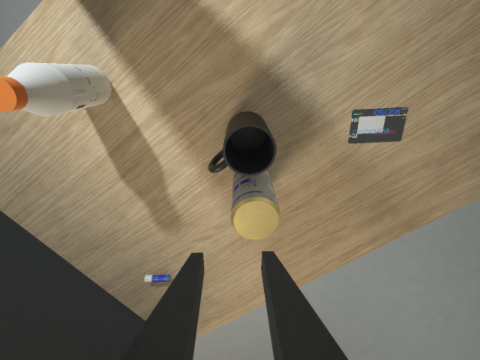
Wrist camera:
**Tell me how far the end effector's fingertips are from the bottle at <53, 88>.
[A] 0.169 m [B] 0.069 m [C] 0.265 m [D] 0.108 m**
[C]

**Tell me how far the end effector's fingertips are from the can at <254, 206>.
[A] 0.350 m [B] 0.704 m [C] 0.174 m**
[C]

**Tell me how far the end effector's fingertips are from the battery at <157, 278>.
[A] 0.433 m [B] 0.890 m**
[A]

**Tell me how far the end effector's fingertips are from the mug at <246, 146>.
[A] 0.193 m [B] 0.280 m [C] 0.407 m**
[B]

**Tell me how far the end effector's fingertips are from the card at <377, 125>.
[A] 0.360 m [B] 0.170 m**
[A]

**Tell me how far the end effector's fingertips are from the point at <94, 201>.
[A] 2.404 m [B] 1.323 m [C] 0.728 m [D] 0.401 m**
[D]

